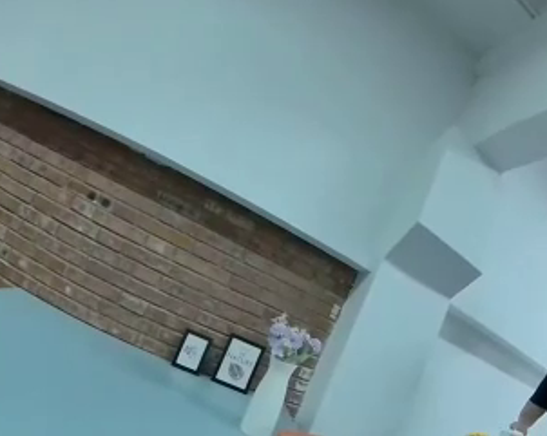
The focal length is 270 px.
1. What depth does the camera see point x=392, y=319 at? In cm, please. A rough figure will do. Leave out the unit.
97
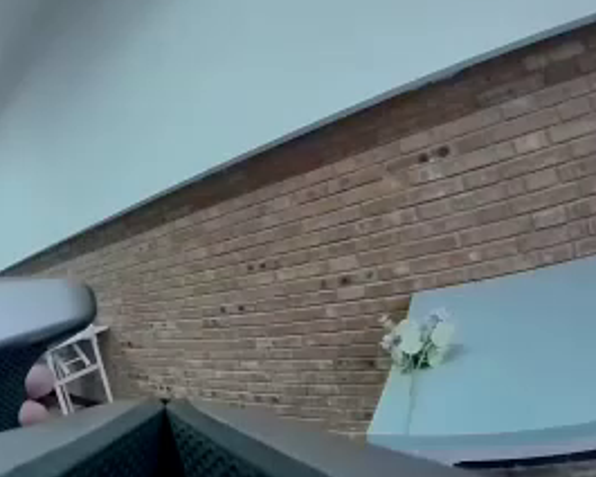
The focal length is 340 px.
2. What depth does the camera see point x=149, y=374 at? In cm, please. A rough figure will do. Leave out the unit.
193
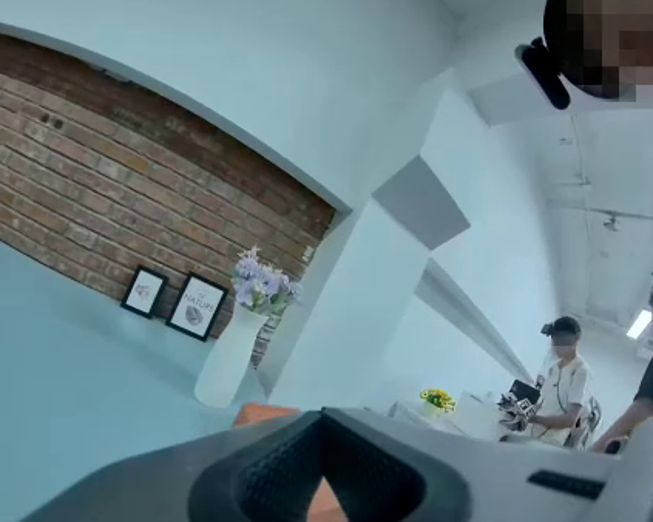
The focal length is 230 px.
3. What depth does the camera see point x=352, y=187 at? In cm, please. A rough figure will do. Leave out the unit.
86
